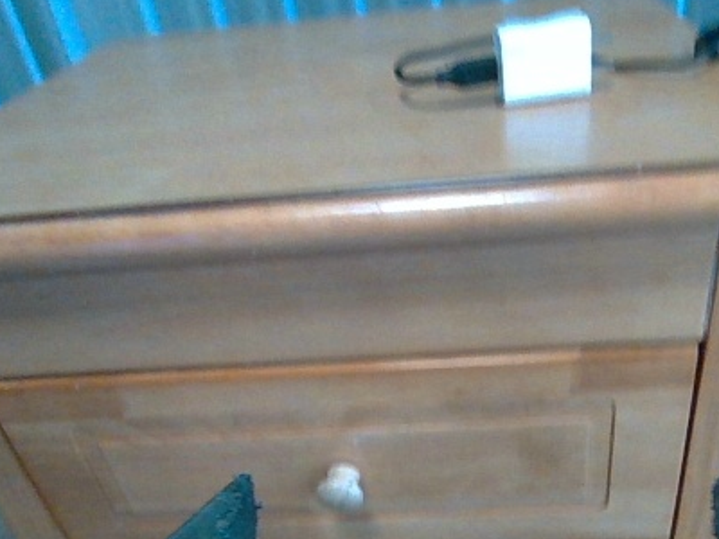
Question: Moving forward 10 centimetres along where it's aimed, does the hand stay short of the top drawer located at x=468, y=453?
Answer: Yes.

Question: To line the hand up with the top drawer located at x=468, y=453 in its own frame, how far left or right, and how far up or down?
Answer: Right: 2.0 centimetres, down: 18.2 centimetres.

